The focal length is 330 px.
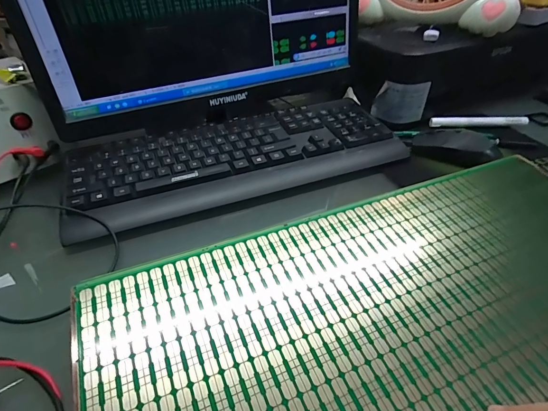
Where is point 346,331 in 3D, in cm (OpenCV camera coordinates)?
(6.6, 11.6, 30.6)

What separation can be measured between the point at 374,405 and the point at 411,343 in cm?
6.6

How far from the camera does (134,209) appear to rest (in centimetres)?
35.8

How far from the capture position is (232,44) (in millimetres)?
899

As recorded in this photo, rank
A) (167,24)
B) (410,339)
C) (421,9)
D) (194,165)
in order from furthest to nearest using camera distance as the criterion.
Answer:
1. (167,24)
2. (421,9)
3. (194,165)
4. (410,339)

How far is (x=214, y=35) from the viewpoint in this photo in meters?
0.88

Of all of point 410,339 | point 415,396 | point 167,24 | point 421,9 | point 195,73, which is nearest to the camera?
point 415,396

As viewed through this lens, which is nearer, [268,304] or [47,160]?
[268,304]

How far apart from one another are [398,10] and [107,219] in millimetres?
526

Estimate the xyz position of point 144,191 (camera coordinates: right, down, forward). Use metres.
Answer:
(-0.146, -0.016, 0.368)

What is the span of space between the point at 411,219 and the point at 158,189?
0.996 ft

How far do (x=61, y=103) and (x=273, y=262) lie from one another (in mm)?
313

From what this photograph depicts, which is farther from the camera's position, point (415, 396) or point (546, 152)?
point (546, 152)

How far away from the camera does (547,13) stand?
1.770 feet

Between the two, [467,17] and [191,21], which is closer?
[467,17]

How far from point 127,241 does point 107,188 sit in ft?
0.22

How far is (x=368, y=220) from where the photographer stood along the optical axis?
404 millimetres

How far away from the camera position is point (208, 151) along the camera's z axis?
428 millimetres

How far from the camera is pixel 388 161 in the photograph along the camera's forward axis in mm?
453

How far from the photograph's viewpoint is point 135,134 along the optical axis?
54.3 cm

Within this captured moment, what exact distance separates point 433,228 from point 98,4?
0.82 metres

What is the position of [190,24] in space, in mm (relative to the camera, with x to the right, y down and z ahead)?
(-218, -466, 846)

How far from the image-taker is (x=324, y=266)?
0.35m
